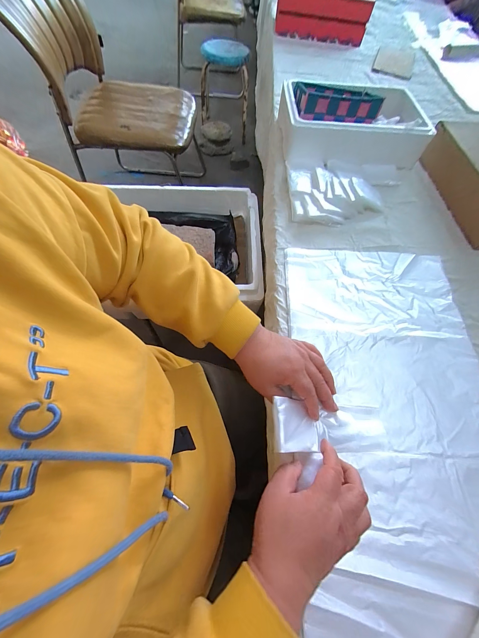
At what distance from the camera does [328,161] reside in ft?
1.895

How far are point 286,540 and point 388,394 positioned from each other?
242mm

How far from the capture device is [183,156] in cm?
138.7

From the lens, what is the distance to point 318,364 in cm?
34.8

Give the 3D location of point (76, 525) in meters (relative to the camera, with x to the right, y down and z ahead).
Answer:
(-0.103, 0.131, 0.156)

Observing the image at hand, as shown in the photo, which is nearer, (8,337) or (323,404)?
(8,337)

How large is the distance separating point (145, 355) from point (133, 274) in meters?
0.104

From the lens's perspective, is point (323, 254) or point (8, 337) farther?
point (323, 254)

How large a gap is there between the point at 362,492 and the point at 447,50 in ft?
4.576

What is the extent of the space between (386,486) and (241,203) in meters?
0.644

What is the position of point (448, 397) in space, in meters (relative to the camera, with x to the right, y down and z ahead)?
(0.311, 0.116, 0.367)

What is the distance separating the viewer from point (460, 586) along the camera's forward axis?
0.904ft

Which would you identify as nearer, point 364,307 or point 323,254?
point 364,307

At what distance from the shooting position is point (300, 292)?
1.407 ft

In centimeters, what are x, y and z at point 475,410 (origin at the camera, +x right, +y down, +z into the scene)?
(34.6, 13.4, 36.0)

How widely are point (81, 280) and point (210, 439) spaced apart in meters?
0.258

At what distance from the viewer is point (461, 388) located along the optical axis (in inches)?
14.66

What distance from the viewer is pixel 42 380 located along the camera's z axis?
5.87 inches

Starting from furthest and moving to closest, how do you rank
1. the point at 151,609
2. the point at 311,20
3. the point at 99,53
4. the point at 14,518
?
the point at 99,53
the point at 311,20
the point at 151,609
the point at 14,518

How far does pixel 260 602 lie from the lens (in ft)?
0.661

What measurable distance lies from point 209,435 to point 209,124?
153.4 centimetres

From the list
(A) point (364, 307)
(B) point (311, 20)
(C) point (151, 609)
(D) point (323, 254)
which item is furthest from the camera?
(B) point (311, 20)

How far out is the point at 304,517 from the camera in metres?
0.234
